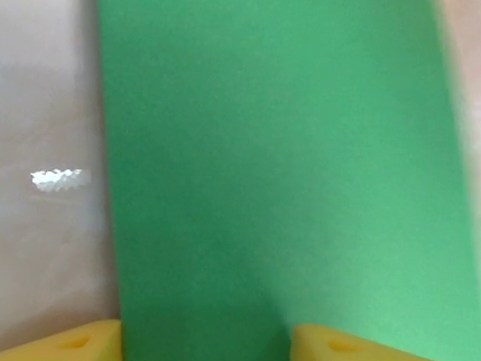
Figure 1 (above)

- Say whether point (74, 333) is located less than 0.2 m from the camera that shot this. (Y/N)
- Y
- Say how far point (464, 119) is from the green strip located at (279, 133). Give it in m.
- 0.086 m or so.
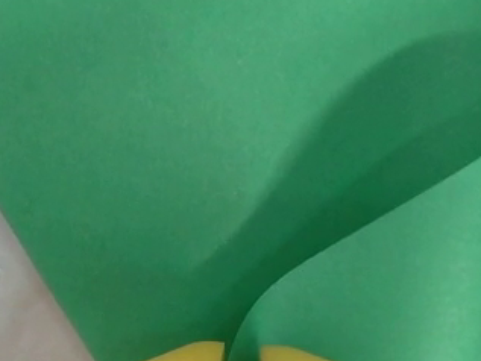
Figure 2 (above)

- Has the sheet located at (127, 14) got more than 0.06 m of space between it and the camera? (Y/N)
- Y
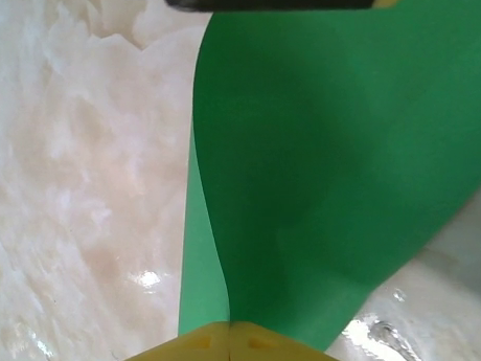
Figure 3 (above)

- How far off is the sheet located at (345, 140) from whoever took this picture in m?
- The depth is 0.119 m.
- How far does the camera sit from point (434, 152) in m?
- Looks like 0.108 m.
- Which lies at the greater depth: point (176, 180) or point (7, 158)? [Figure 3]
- Point (7, 158) is the farther one.
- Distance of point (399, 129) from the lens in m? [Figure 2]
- That's 0.112 m.
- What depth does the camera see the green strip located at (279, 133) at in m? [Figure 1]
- Close to 0.112 m.
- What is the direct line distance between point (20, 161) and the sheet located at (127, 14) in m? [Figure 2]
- Just about 0.030 m.
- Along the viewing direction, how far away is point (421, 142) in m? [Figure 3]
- Roughly 0.109 m.
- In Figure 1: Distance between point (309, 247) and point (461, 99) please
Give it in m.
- Just about 0.084 m.
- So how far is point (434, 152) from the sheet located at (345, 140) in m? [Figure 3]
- The distance is about 0.024 m.
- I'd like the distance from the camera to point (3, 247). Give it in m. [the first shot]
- I'd say 0.079 m.
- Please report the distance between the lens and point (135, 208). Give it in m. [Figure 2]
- Around 0.101 m.
